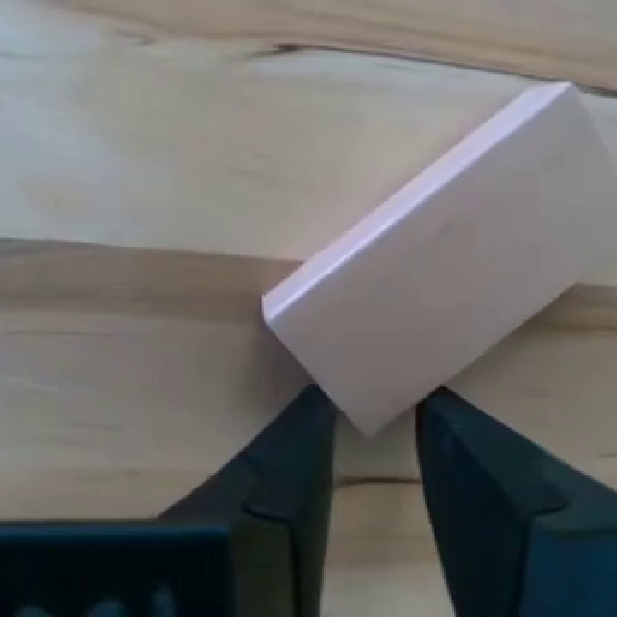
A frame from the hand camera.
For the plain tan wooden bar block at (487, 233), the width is 32 mm.
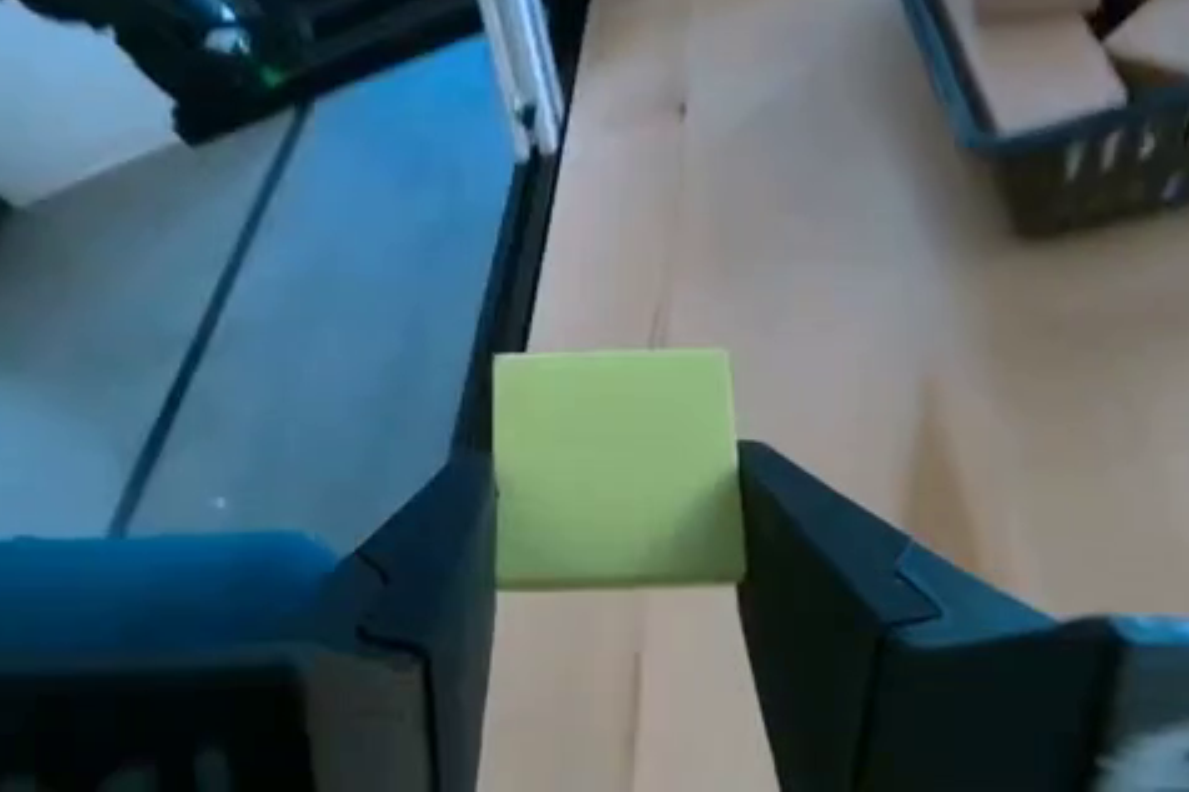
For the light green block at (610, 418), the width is 30 mm.
